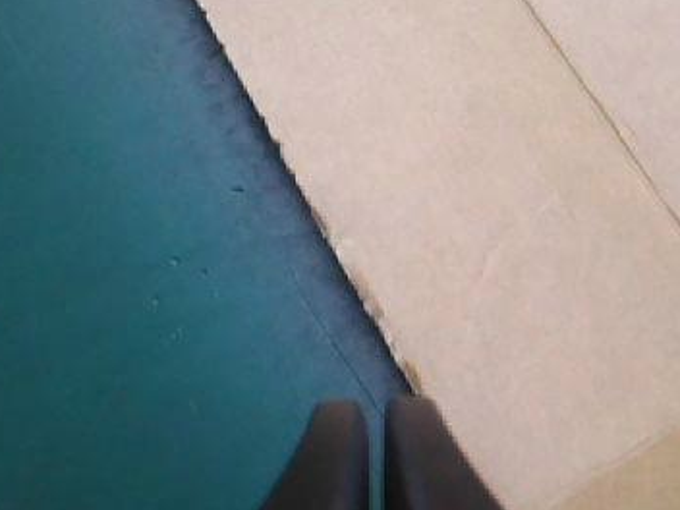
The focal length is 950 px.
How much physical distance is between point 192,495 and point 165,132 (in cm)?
11.8

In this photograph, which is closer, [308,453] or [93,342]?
[308,453]

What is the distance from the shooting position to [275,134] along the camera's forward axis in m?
0.310

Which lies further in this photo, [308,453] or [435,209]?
[435,209]

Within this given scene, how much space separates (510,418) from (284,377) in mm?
72

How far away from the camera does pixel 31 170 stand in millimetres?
322

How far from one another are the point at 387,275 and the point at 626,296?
0.071 metres

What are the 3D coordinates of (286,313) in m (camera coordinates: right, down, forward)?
(-0.017, 0.019, 0.301)

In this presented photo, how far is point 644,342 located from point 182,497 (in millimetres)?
144

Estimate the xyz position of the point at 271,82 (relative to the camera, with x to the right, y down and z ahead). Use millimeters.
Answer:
(-23, -57, 315)

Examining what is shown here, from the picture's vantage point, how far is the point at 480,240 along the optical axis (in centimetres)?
28.2

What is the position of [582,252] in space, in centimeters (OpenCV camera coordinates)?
(7.2, -0.1, 28.4)

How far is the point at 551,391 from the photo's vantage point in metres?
0.268

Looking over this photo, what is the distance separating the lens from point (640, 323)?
27.8cm

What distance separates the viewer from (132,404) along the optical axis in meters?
0.300

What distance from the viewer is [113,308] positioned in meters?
0.308

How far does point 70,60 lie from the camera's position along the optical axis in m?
0.331

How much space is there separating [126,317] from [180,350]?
21 millimetres

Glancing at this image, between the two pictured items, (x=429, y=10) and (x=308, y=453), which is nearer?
(x=308, y=453)

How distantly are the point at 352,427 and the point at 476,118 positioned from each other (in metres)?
0.205

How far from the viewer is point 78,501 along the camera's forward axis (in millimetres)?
295
